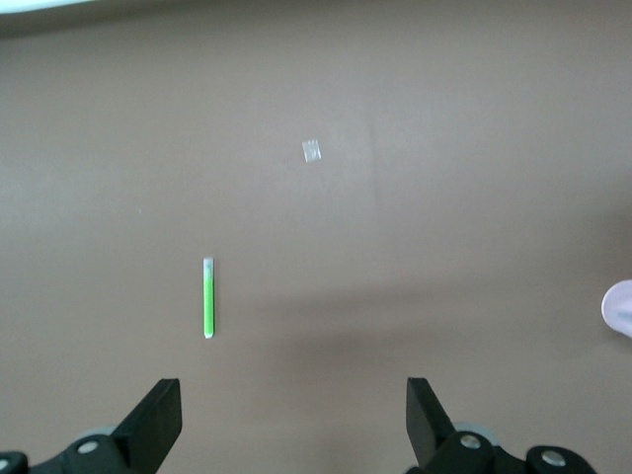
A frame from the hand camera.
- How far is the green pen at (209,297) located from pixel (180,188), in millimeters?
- I get 187 millimeters.
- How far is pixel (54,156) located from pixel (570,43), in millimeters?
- I get 828 millimeters.
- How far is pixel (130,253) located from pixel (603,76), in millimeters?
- I get 778 millimeters.
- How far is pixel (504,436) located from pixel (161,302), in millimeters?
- I get 603 millimeters.
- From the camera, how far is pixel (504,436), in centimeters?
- It's about 60.7 centimeters away.
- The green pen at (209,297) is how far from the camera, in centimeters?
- Approximately 63.6 centimeters.
